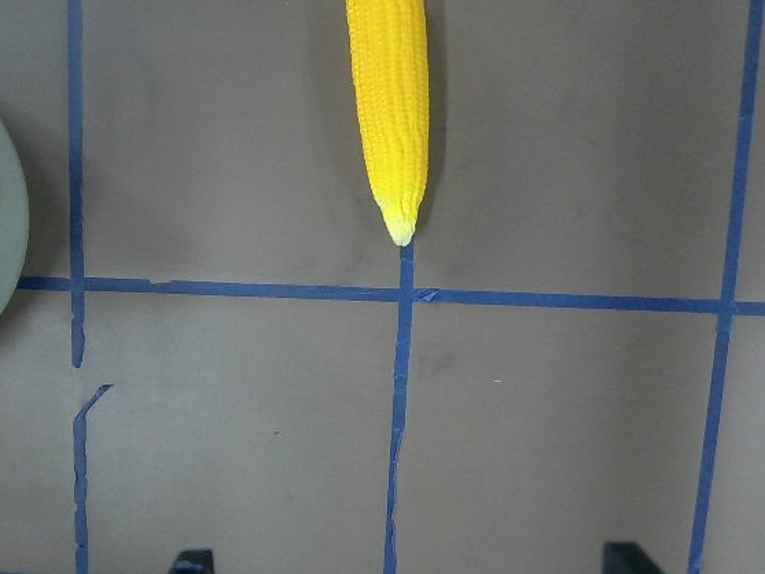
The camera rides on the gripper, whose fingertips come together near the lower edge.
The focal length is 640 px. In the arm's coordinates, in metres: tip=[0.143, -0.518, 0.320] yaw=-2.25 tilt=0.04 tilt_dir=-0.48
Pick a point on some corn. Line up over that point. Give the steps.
Corn: at (386, 28)
Where the gripper would land: (380, 379)
Gap right in the image: about 0.006 m
Gap up in the image: about 0.233 m
Image right, in the arm's axes = (cos(yaw), sin(yaw)) = (cos(-2.25), sin(-2.25)) = (-0.628, -0.778)
Image up, in the arm's axes = (-sin(yaw), cos(yaw)) = (0.778, -0.628)
Move = gap right * image right + gap up * image up = 0.006 * (-0.628, -0.778) + 0.233 * (0.778, -0.628) = (0.178, -0.151) m
Target = tip + move = (0.143, -0.518) + (0.178, -0.151) = (0.321, -0.669) m
Length of the move = sqrt(0.178^2 + (-0.151)^2) = 0.233 m
Already lined up (within 0.02 m)? 0.233 >= 0.02, so no
